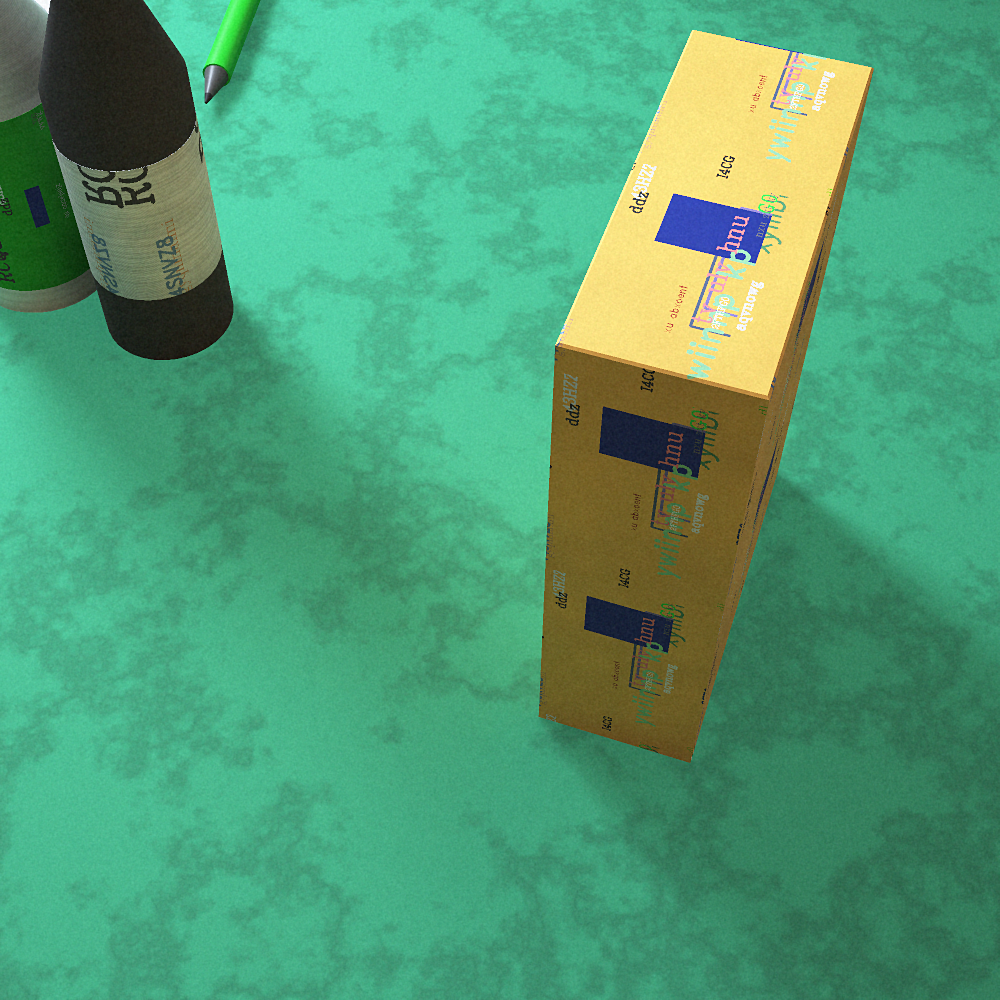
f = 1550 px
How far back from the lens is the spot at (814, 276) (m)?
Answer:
0.496 m
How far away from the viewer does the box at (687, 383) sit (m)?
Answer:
0.430 m
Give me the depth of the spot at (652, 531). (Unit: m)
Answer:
0.489 m
